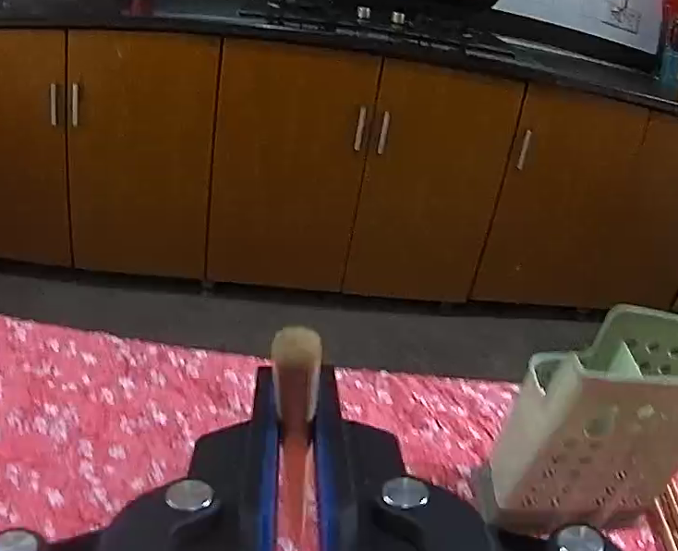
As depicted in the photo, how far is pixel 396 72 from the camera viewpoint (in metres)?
1.265

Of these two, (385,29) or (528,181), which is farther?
(528,181)

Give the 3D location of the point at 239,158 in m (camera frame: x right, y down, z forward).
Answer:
(-0.239, -0.282, 1.339)

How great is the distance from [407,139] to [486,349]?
622mm

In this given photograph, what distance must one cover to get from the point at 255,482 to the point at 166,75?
1.293 meters

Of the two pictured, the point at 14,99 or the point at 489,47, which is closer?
the point at 14,99

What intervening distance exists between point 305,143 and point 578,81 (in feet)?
2.368

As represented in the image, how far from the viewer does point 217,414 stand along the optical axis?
376 mm

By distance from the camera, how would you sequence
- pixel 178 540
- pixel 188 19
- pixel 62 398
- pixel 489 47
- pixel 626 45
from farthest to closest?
pixel 626 45 > pixel 489 47 > pixel 188 19 > pixel 62 398 > pixel 178 540

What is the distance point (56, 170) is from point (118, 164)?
0.567 feet

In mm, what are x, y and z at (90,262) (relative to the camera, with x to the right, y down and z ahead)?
(-683, -32, 1459)

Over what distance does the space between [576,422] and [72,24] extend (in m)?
1.297

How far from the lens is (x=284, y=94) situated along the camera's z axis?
1.268 meters

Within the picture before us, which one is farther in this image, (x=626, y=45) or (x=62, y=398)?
(x=626, y=45)

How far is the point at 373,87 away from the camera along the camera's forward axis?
1278 millimetres

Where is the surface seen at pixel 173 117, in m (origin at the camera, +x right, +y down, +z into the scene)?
(-0.390, -0.372, 1.267)

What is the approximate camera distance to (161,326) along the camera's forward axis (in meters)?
1.401

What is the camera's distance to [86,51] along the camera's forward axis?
115.2cm

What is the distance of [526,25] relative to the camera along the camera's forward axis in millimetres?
1732

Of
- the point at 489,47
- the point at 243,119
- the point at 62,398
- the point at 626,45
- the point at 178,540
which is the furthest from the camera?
the point at 626,45

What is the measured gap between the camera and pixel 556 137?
1380mm

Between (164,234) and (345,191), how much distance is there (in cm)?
48.3

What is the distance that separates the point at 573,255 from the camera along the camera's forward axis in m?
1.584
